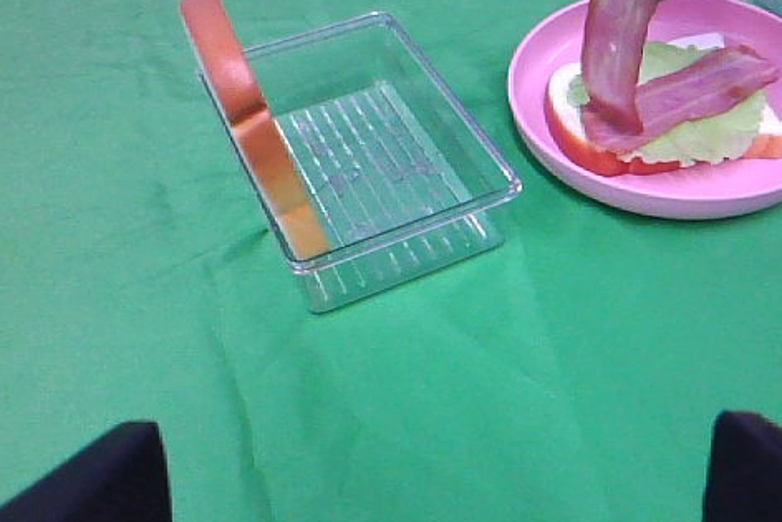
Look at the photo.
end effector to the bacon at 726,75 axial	41 centimeters
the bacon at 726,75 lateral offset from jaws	Right 19 centimeters
